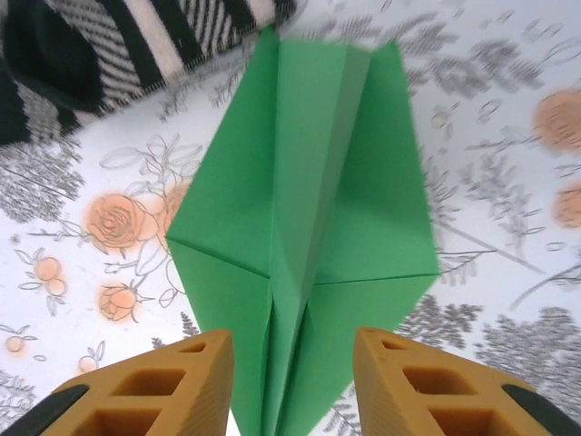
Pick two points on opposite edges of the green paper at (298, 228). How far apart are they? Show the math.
Actual size ≈ 16.8 cm
Edge pixels: (264, 30), (329, 407)
Size in pixels = √((329 - 264)² + (407 - 30)²) = 383 px
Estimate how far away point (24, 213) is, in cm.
17.5
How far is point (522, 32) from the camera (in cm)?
16.0
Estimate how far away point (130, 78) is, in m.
0.155
